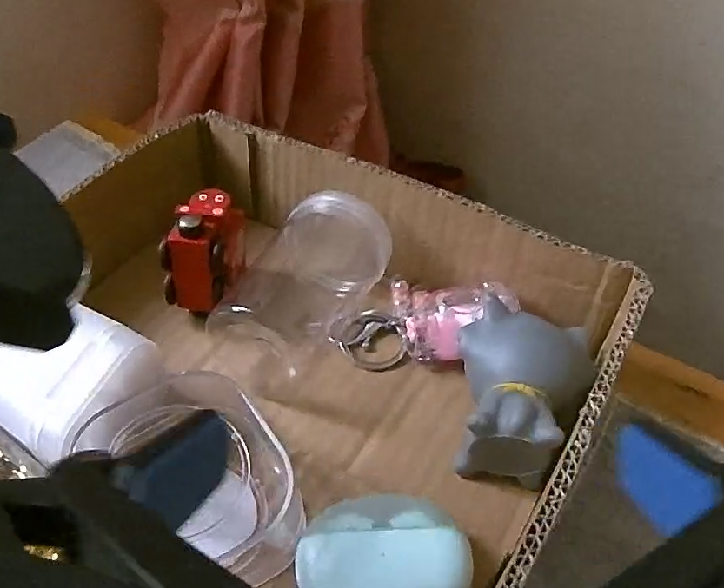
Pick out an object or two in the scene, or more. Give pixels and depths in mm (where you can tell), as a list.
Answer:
- red toy (202, 249): 281 mm
- pink keyring (432, 327)
- white tub (58, 379): 225 mm
- grey figurine (519, 379): 242 mm
- clear jar (310, 258)
- clear bowl (223, 475)

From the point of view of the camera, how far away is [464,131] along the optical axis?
89.4 cm

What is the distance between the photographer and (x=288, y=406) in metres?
0.283

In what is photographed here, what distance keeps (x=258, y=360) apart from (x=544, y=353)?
13.2 centimetres

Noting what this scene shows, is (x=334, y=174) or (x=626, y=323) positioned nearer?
(x=626, y=323)

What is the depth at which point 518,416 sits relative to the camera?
22.4 centimetres

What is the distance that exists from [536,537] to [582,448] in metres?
0.038

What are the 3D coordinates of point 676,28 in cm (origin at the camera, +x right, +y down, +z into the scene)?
(35.1, -30.2, 62.6)

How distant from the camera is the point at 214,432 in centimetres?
12.9

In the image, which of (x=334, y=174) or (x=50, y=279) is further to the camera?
(x=334, y=174)

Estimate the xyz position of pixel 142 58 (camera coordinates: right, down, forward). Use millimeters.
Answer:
(-273, -283, 723)

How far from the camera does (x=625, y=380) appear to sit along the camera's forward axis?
12.18 inches

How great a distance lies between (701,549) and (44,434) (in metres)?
0.218

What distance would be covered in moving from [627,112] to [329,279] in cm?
57.5

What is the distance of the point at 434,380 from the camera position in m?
0.294

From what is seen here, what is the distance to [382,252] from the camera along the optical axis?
30.9 cm

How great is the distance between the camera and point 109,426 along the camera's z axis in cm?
22.8

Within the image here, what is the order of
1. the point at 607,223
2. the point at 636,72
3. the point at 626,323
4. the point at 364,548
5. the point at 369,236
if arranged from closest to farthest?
the point at 364,548 → the point at 626,323 → the point at 369,236 → the point at 636,72 → the point at 607,223
